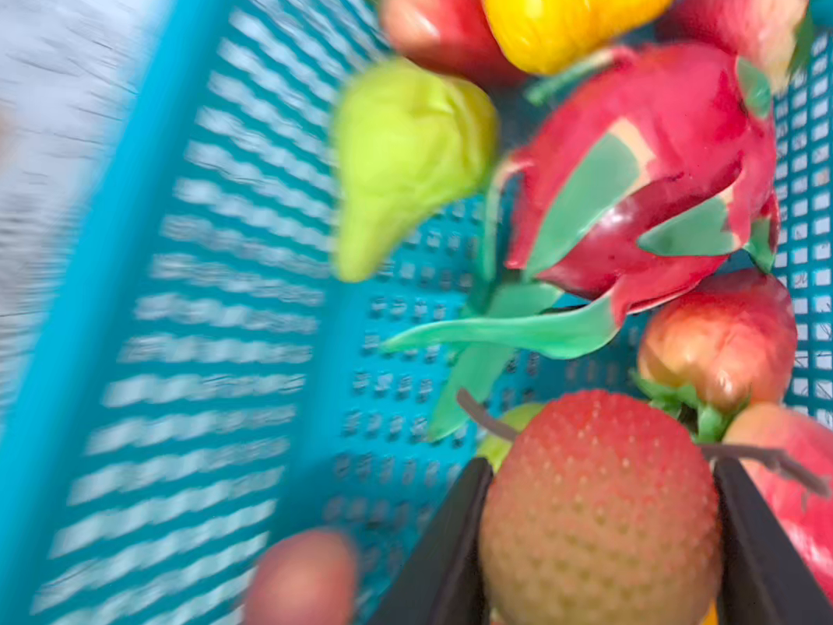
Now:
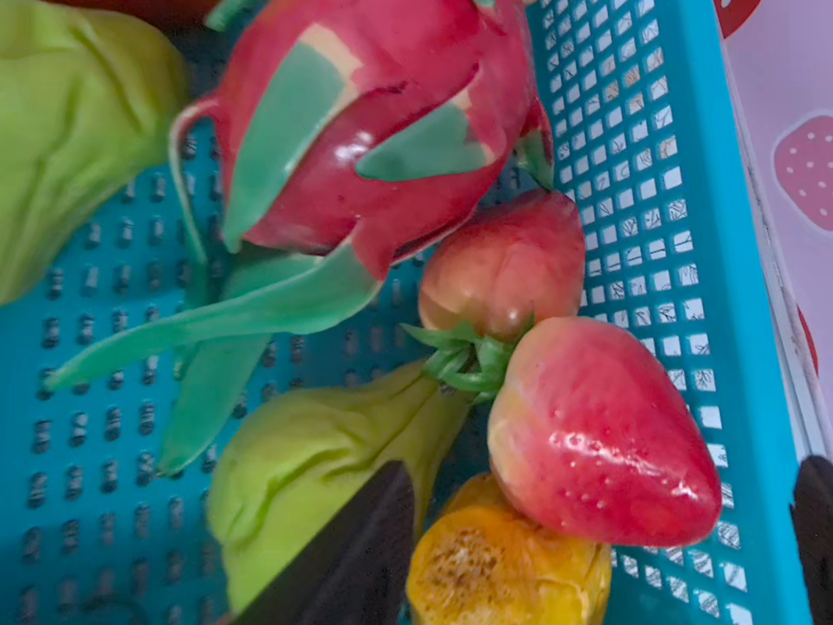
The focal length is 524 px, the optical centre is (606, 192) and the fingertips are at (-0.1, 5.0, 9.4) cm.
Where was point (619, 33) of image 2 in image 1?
out of view
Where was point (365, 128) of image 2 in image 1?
[643, 205]
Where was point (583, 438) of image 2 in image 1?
[797, 532]
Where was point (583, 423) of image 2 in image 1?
[799, 518]
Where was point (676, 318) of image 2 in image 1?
out of view
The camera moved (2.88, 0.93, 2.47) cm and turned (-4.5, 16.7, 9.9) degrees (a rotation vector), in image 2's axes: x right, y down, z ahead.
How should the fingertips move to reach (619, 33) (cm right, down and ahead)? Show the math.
Match in image 1: out of view, so can't triangulate
Depth ≈ 21.1 cm
Right of the camera ≈ 0.5 cm
Down from the camera ≈ -6.0 cm
From the fingertips = (right, down, depth) - fingertips = (0.5, -6.0, 21.1) - (-0.1, 5.0, 9.4) = (0.6, -11.0, 11.7) cm
Would the fingertips close on that exact spot? no
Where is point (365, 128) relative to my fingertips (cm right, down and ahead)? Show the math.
Match in image 1: (643, 205)
Lens distortion: small
With the camera's turn undone = (643, 205) rotated by (4.5, -16.7, -9.9) degrees = (487, 170)
Shift in x = 487 - 365 = 122 px
Pixels from centre = 487 - 606 = -119 px
Depth = (focal length × move right - pixels from centre × move ahead) / shift = (524 × 2.88 - (-119) × 2.47) / 122 = (1509.12 - (-293.93)) / 122 = 1803.05 / 122 = 14.8 cm
Right of the camera = (x - centre x) × depth / focal length = (365 - 606) × 14.8 / 524 = -6.8 cm
Down from the camera = (y - centre y) × depth / focal length = (128 - 192) × 14.8 / 524 = -1.8 cm
From the fingertips = (right, down, depth) - fingertips = (-6.8, -1.8, 14.8) - (-0.1, 5.0, 9.4) = (-6.7, -6.8, 5.4) cm
Would the fingertips close on that exact spot? no
